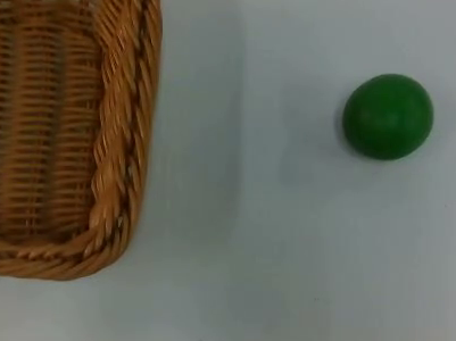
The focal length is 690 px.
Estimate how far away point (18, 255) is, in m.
0.300
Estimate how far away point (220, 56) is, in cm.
39.7
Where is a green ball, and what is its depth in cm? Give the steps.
Pixel: (388, 117)
Edges: (387, 74), (387, 160)
Span in the image = 160 - 74 = 86 px
True span ~ 4.3 cm
Distance = focal length * true span / span in the image = 690 * 4.3 / 86 = 34.5 cm
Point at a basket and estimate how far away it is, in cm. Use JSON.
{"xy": [119, 189], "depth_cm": 30.8}
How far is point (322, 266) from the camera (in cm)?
35.9
